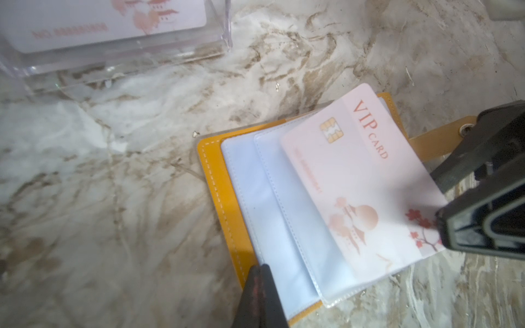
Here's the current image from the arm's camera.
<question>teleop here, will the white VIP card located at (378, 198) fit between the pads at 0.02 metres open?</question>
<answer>No.</answer>
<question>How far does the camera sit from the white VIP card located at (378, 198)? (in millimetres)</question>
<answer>93</answer>
